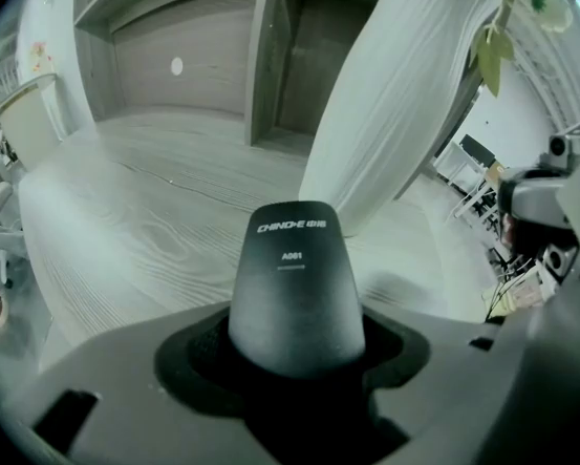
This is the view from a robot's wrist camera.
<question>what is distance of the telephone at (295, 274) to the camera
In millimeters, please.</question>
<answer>74 mm</answer>
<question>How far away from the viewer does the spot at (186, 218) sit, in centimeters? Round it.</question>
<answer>14 cm</answer>
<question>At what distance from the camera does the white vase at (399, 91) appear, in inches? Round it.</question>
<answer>2 in</answer>
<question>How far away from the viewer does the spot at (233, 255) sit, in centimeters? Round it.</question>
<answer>13 cm</answer>
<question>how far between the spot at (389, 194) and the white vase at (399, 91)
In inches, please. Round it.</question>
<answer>3 in</answer>
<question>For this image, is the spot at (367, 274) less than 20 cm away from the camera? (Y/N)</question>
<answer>Y</answer>
